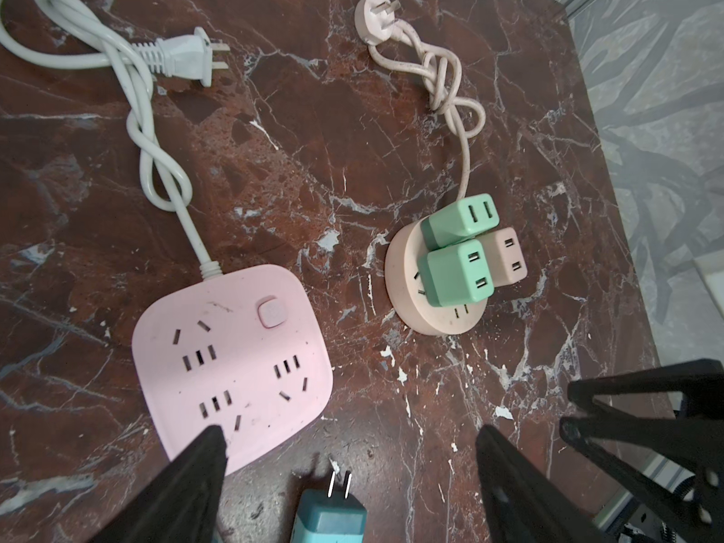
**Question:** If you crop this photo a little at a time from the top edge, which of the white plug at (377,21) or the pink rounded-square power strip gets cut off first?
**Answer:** the white plug

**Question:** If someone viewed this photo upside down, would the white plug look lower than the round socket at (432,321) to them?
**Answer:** yes

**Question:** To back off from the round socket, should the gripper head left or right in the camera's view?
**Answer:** left

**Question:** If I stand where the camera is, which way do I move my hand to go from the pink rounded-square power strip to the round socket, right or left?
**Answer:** right

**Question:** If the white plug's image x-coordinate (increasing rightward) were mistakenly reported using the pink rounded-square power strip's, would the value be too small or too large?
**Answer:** too small

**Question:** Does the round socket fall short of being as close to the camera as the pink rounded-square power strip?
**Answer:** yes

